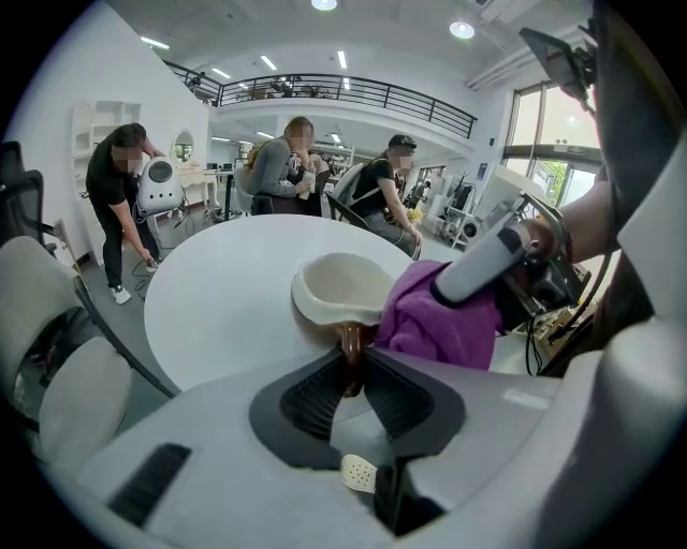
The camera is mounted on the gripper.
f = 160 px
The Euclidean distance from the purple cloth seen at column 436, row 322 to the mug seen at column 338, row 286 measures 0.093 meters.
In camera coordinates, the purple cloth seen at column 436, row 322 has a depth of 0.094 meters.
Seen from the camera, the spot at pixel column 210, row 261 lies at a depth of 0.223 meters.
Comparing how far the spot at pixel column 363, row 288 and the spot at pixel column 247, row 257 are from the camera, the farther is the spot at pixel column 247, row 257.
Given the mug seen at column 338, row 286 and the spot at pixel column 388, row 392, the farther one from the lens is the mug seen at column 338, row 286.
